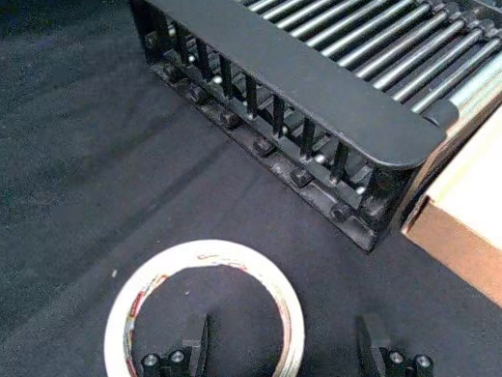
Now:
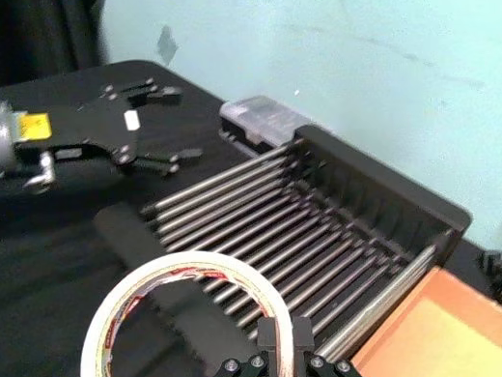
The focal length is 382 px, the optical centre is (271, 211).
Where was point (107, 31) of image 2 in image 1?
out of view
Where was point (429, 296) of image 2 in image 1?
out of view
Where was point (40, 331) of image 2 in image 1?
[58, 136]
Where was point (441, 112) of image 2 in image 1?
out of view
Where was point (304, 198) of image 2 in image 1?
out of view
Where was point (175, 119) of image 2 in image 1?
out of view
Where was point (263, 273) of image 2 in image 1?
[331, 55]
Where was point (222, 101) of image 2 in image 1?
out of view
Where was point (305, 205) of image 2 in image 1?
out of view
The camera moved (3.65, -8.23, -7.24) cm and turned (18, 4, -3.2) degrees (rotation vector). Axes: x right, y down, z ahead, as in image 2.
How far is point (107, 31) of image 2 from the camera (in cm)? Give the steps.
Match in image 1: out of view, so can't triangulate
Depth by eye ≈ 94.7 cm
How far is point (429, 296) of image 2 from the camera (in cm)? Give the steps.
Match in image 1: out of view, so can't triangulate
Depth by eye ≈ 38.5 cm
